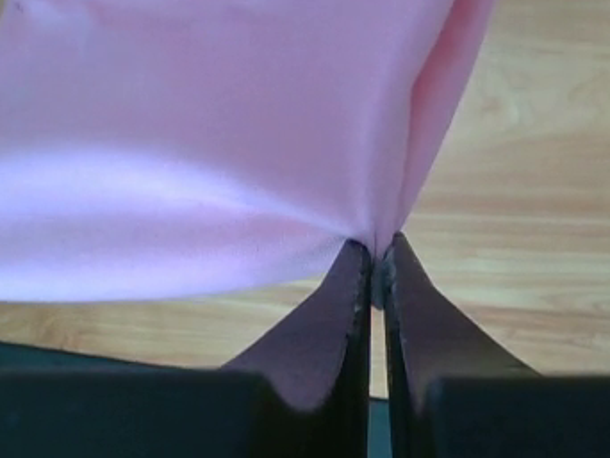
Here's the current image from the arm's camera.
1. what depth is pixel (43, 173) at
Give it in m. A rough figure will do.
0.19 m
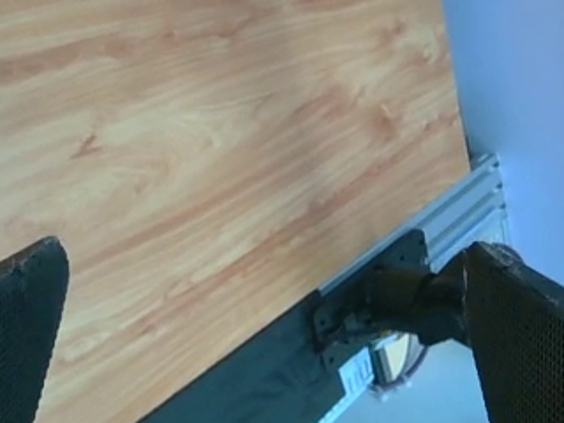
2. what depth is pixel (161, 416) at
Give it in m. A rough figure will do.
0.53 m
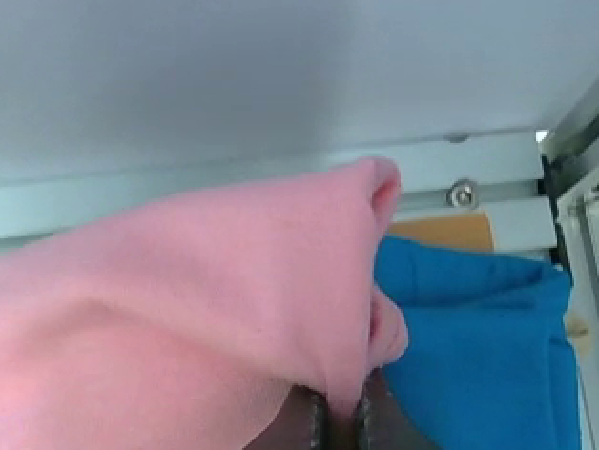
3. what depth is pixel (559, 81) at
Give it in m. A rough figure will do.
0.27 m
